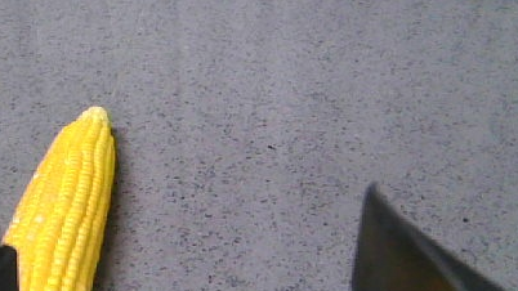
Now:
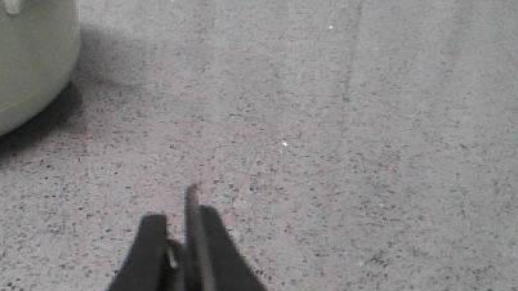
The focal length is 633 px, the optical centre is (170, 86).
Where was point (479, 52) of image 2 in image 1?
[281, 34]
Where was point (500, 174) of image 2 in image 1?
[305, 172]
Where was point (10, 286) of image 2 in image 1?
out of view
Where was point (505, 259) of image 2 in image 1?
[314, 269]
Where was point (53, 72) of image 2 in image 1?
out of view
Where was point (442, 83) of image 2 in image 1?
[249, 76]
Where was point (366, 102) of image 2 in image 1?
[180, 113]
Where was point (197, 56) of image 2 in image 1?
[6, 88]
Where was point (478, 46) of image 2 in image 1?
[279, 28]
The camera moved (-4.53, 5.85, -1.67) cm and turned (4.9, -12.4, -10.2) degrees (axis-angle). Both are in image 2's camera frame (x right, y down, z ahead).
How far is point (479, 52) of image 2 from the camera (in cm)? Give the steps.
Match in image 1: (281, 34)
Lens distortion: small
Corrected for the turn = (281, 34) rotated by (-4.9, 12.4, 10.2) degrees = (432, 121)
Parallax in y = 121 - 52 = 69 px
Pixels from centre = 121 - 86 = 35 px
Depth = (focal length × move down - pixels from centre × move ahead) / parallax = (633 × 5.85 - 35 × (-1.67)) / 69 = (3703.05 - (-58.45)) / 69 = 3761.5 / 69 = 54.5 cm
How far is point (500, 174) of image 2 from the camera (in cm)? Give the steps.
Match in image 1: (305, 172)
Lens distortion: small
Corrected for the turn = (305, 172) rotated by (-4.9, 12.4, 10.2) degrees = (436, 274)
Parallax in y = 274 - 174 = 100 px
Pixels from centre = 274 - 86 = 188 px
Depth = (focal length × move down - pixels from centre × move ahead) / parallax = (633 × 5.85 - 188 × (-1.67)) / 100 = (3703.05 - (-313.96)) / 100 = 4017.01 / 100 = 40.2 cm
